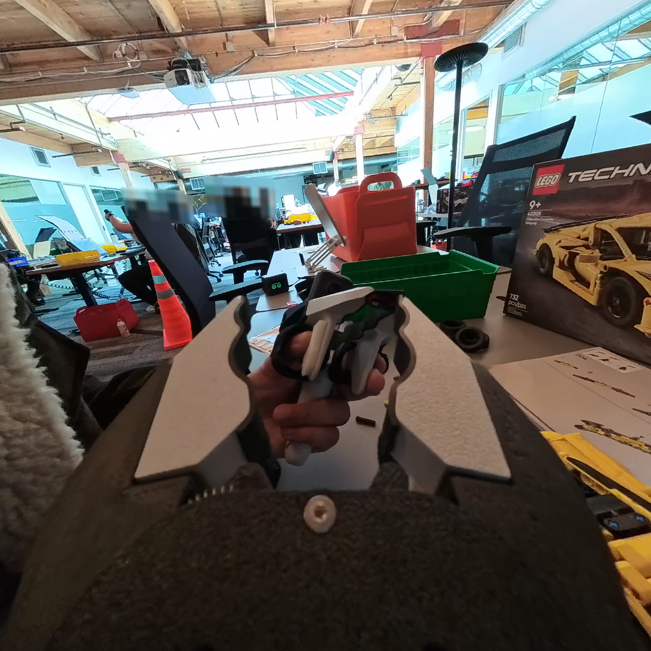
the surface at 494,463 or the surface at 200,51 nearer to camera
surface at 494,463
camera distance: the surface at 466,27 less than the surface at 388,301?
No.
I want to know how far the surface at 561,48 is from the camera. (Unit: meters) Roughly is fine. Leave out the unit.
3.5
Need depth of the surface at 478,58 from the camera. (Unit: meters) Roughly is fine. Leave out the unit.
2.3
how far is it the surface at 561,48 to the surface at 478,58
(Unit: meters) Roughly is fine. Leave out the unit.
2.6
